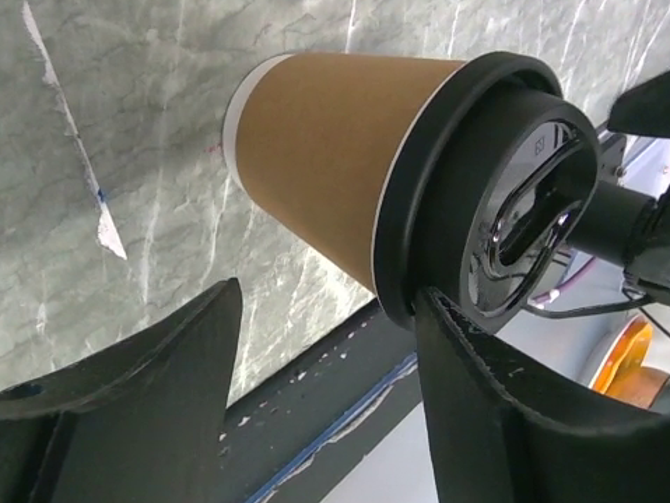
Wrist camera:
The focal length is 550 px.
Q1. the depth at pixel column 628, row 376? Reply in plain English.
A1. The distance from the camera to pixel column 628, row 376 is 76.5 cm.

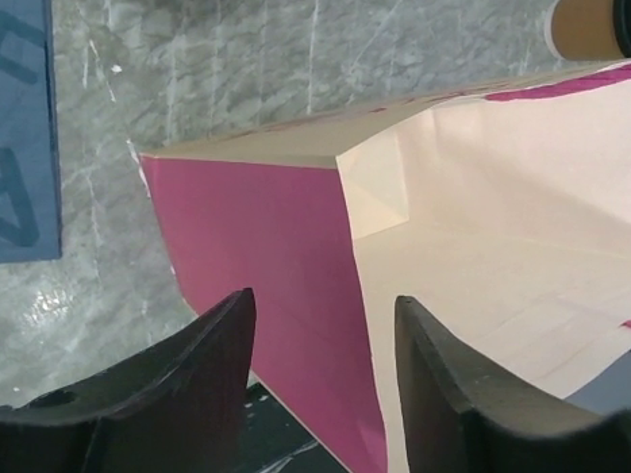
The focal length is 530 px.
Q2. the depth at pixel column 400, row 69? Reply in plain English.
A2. The distance from the camera to pixel column 400, row 69 is 44.7 cm.

